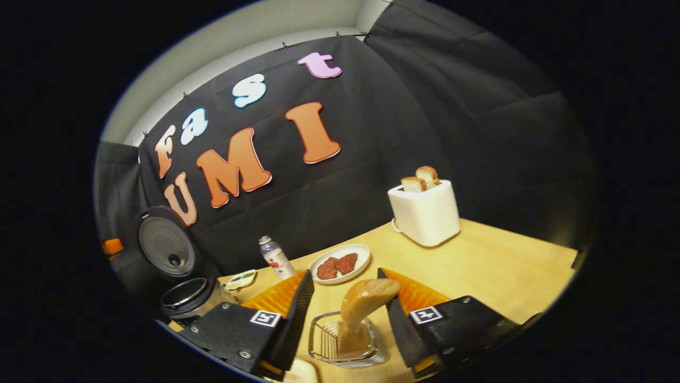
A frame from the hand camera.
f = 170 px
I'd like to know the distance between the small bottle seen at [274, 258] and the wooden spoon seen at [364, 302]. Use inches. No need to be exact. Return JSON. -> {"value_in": 16}
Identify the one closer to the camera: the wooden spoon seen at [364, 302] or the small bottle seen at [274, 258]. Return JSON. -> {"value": "wooden spoon"}
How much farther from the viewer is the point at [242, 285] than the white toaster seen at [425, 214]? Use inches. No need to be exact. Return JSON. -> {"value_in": 6}
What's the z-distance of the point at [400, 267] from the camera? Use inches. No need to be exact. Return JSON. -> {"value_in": 14}
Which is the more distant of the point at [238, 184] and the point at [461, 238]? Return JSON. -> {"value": "point at [238, 184]"}
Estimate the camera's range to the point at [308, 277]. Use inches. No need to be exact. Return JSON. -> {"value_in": 5}
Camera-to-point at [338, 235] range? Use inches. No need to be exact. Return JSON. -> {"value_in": 28}
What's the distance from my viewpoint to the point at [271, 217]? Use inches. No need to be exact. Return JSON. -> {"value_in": 27}
